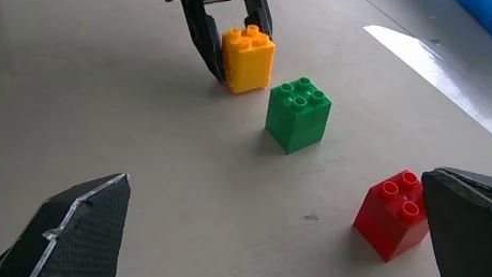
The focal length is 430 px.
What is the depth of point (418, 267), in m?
0.230
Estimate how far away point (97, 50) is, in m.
0.350
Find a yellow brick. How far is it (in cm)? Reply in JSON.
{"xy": [249, 49], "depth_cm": 29.7}
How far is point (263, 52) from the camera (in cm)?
30.3
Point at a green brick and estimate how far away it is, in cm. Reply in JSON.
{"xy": [298, 108], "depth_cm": 26.4}
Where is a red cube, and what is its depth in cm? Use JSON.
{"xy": [391, 216], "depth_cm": 21.9}
